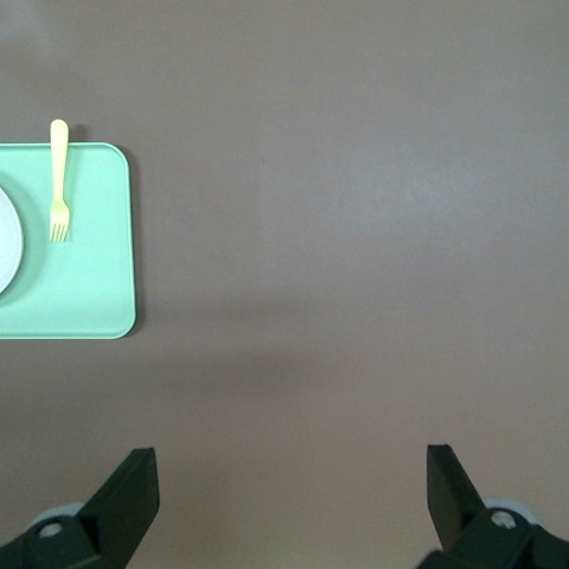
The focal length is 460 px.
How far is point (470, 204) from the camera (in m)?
0.61
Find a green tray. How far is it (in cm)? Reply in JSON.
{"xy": [71, 289], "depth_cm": 63.2}
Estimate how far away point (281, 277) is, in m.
0.63
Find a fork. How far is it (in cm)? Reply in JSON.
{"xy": [61, 133], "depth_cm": 59.0}
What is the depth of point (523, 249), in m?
0.62
